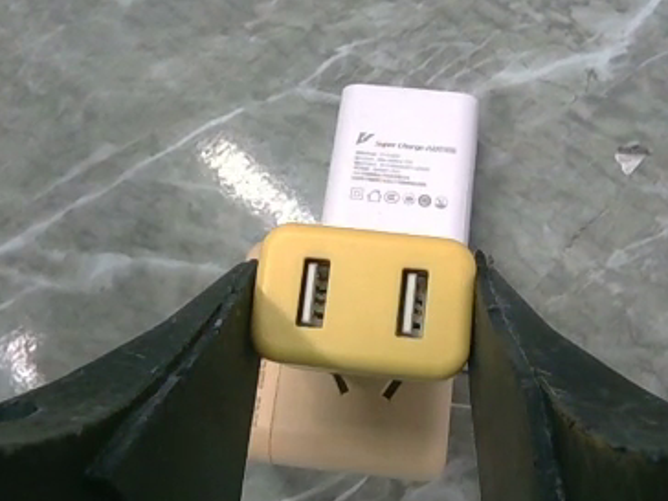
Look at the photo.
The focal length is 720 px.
Between the yellow USB plug located at (351, 300) and the charger located at (404, 142), the lens is nearest to the yellow USB plug.
Side to side, the width of the charger located at (404, 142) is about 3.8 cm.
